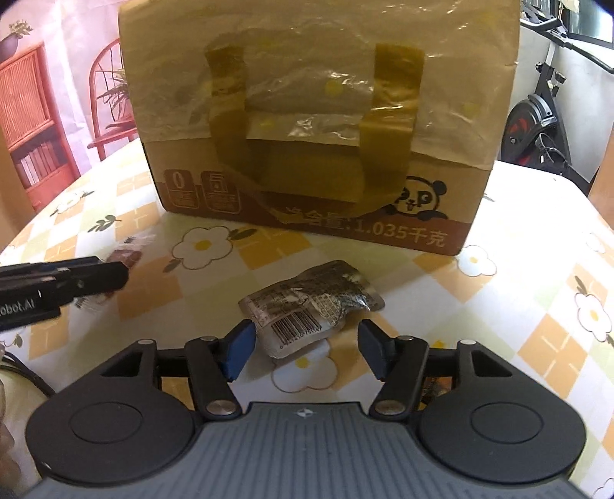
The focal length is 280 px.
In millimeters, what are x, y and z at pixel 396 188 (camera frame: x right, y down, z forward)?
(58, -41, 170)

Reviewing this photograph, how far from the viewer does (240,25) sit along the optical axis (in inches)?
5.26

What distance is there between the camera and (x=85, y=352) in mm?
156

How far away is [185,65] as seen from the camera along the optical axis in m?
0.16

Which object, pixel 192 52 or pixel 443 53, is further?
pixel 192 52

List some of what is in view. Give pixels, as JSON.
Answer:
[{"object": "red bookshelf", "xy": [34, 134]}, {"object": "exercise bike", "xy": [537, 127]}]

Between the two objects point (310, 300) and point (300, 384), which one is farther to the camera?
point (310, 300)

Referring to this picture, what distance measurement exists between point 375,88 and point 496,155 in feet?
0.30

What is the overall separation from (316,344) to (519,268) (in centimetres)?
18.8

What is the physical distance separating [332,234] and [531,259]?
192 mm

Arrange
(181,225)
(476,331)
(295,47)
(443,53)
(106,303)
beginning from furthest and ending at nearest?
1. (181,225)
2. (106,303)
3. (476,331)
4. (295,47)
5. (443,53)

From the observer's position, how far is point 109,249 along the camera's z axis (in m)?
0.24

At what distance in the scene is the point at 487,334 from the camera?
6.26 inches

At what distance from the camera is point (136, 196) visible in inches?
12.29

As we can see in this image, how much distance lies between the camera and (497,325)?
0.16 m

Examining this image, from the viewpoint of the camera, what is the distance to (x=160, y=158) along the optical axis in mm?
228

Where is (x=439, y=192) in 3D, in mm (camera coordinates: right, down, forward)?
(94, -43, 180)

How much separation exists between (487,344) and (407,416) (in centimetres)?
14.2
